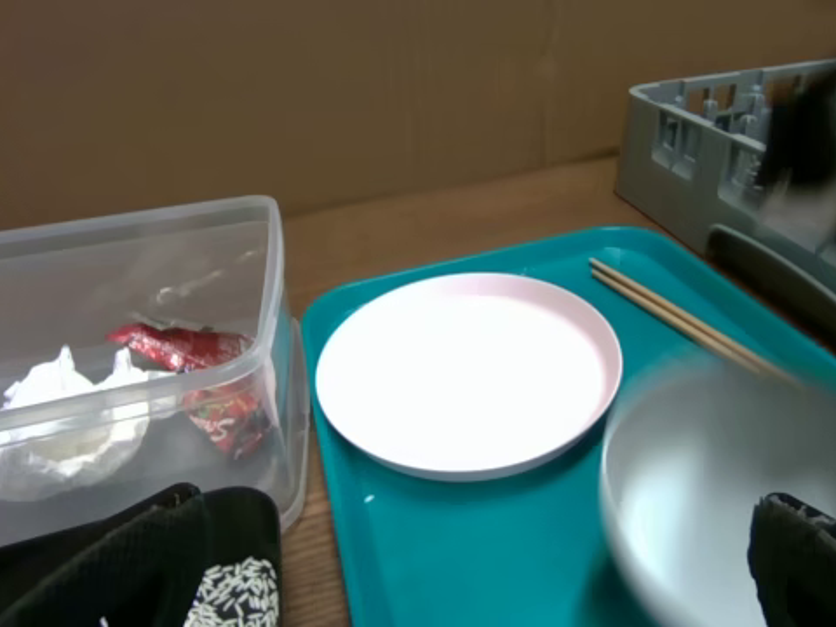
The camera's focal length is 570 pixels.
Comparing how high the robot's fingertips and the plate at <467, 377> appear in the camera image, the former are lower.
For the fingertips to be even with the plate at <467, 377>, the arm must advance 0.235 metres.
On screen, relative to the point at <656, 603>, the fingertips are higher.
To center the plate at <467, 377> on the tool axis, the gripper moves 0.009 metres to the left and 0.121 metres down.
